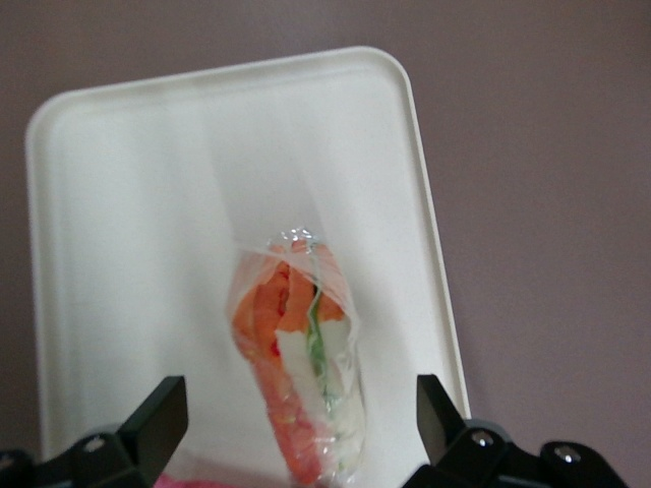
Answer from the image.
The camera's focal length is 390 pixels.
Estimate the real-world distance between the spot at (346,448) and the spot at (96,399).
1) 28 cm
2) 17 cm
3) 46 cm
4) 10 cm

2

How much distance separates the camera from the sandwich at (301,366)?
1) 54 cm
2) 89 cm
3) 19 cm
4) 32 cm

3

distance from camera to the spot at (170,302)?
1) 57 cm
2) 26 cm
3) 124 cm
4) 12 cm

2

Estimate the distance that separates the spot at (49,190) and the spot at (73,391).
1) 14 cm
2) 20 cm

1

I need to know: is the spot at (346,448) over 40 cm from the camera?
1) No
2) Yes

1

Let me check the distance from the spot at (170,302) to the sandwich at (301,366).
1) 25 cm
2) 12 cm

2

Distance of the spot at (73,391) from the lens?
1) 26 cm
2) 4 cm
3) 13 cm
4) 7 cm

1

Please tell me the depth of the spot at (96,399) as seen from the camera.
1) 44 cm
2) 26 cm
3) 15 cm

2

